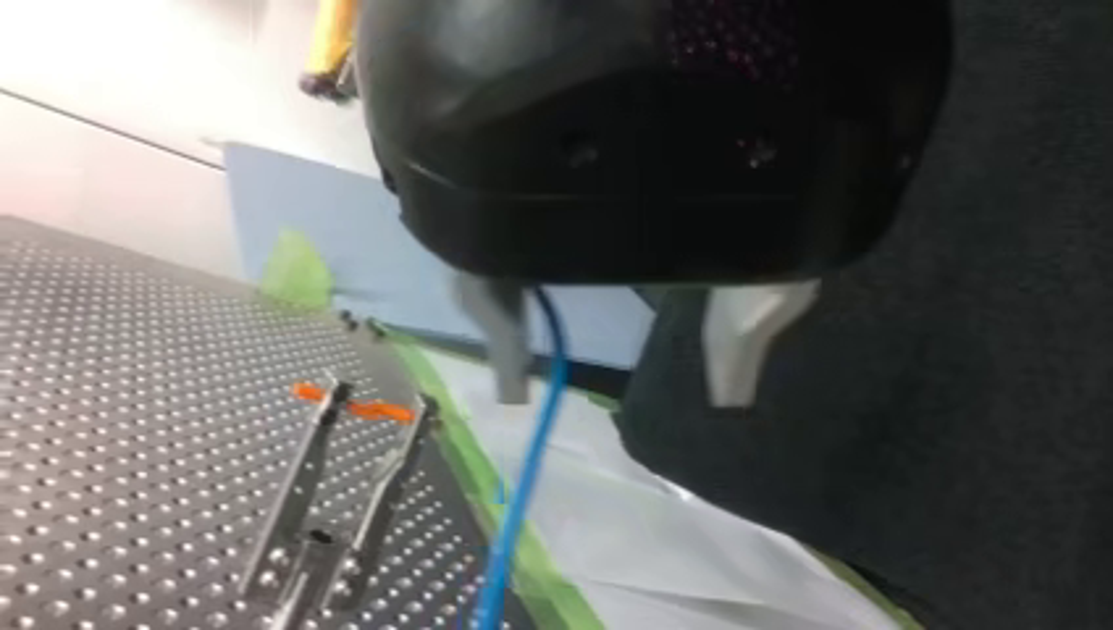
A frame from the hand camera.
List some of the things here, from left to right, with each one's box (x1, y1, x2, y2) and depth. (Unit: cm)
metal bracket: [239, 383, 436, 630], 20.6 cm
green tape: [260, 228, 333, 310], 85.9 cm
green tape: [386, 331, 604, 630], 47.8 cm
white paper sheet: [425, 352, 898, 630], 62.3 cm

